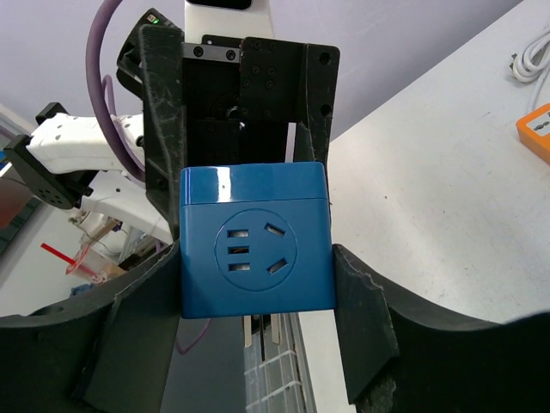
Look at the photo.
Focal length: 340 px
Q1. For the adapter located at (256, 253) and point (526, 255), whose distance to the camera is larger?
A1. point (526, 255)

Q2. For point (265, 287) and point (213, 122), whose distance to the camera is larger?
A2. point (213, 122)

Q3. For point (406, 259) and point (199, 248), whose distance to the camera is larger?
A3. point (406, 259)

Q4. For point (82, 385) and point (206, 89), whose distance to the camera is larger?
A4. point (206, 89)

